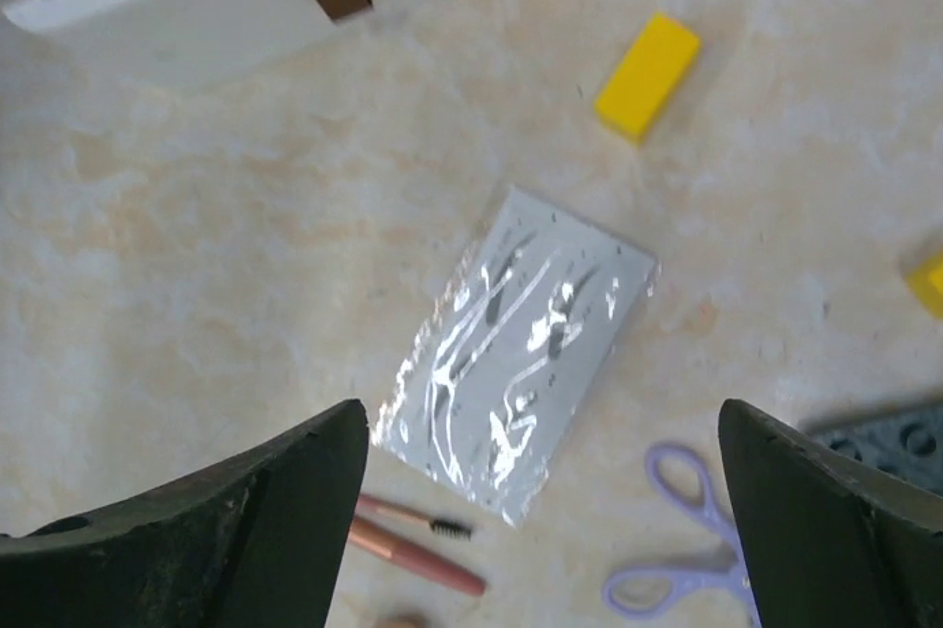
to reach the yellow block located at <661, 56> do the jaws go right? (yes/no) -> Yes
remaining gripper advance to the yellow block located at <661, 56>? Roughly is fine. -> Around 18 cm
